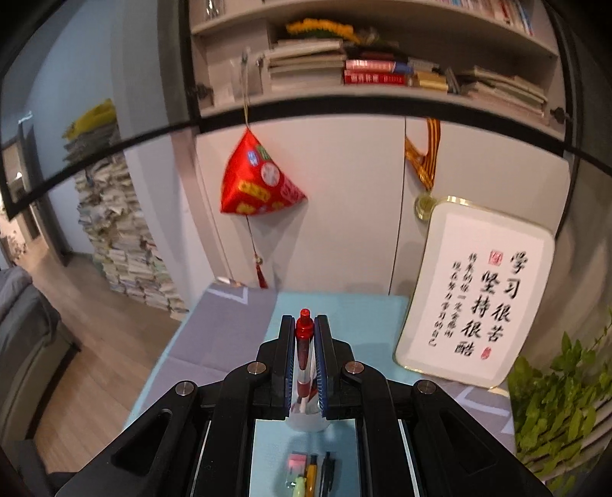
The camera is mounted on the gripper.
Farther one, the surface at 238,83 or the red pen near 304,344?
The surface at 238,83

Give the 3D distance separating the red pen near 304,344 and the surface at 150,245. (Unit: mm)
About 1018 millimeters

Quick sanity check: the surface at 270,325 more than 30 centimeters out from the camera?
Yes

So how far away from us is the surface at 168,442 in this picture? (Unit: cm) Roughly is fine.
About 4 centimeters

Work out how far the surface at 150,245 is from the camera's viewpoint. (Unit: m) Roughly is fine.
About 0.87 meters

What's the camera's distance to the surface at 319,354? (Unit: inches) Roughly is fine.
About 3 inches

